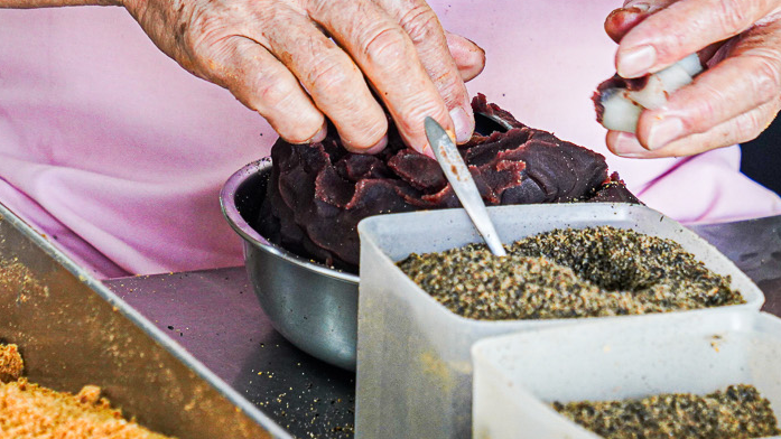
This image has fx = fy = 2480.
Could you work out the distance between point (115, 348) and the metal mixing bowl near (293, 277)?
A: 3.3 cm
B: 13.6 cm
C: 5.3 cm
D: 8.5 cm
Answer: D: 8.5 cm
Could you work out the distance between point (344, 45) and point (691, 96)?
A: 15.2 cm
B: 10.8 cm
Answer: A: 15.2 cm
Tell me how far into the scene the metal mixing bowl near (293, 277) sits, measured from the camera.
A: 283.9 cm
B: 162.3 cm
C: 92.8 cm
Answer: C: 92.8 cm
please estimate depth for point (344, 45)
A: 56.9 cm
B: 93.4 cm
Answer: B: 93.4 cm
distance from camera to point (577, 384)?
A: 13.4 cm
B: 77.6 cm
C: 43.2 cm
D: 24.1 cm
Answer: B: 77.6 cm
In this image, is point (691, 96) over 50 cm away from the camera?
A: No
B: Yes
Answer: B: Yes
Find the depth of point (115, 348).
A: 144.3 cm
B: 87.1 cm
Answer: B: 87.1 cm
